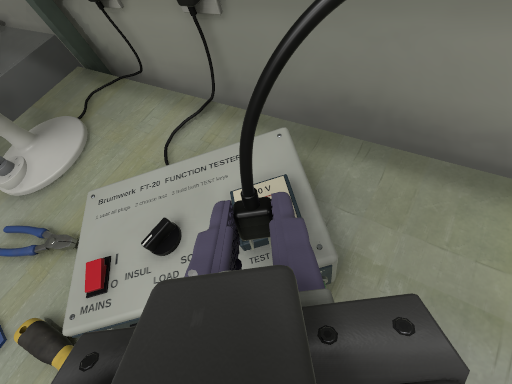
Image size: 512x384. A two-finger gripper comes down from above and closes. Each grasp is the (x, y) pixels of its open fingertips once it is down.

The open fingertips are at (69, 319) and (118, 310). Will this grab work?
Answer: No

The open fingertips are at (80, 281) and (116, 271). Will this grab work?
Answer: Yes

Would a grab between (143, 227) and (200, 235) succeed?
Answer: Yes

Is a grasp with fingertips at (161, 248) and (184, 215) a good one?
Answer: No

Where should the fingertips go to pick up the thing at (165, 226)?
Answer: [[138, 268], [190, 212]]

